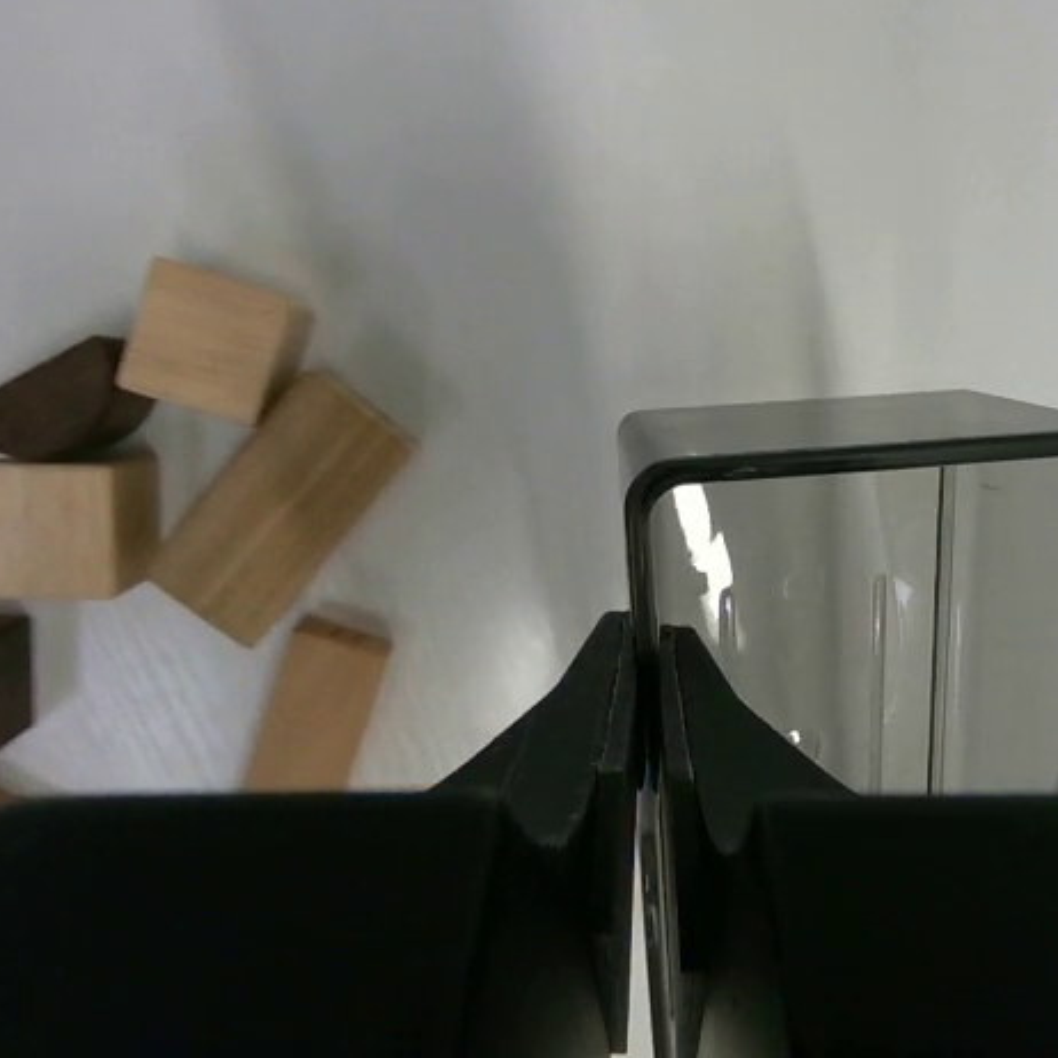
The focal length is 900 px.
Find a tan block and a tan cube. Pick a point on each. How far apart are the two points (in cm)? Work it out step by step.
Tan block: pixel (303, 479), depth ~ 20.7 cm
Tan cube: pixel (216, 346), depth ~ 19.4 cm
Offset in the image plane ~ 3.1 cm
Depth offset = 20.7 - 19.4 = 1.3 cm
Total distance = sqrt(offset in the image plane**2 + depth offset**2) = sqrt(3.1**2 + 1.3**2) = 3.4 cm
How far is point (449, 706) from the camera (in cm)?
24.2
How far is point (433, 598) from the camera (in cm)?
23.7
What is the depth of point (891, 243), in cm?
24.5
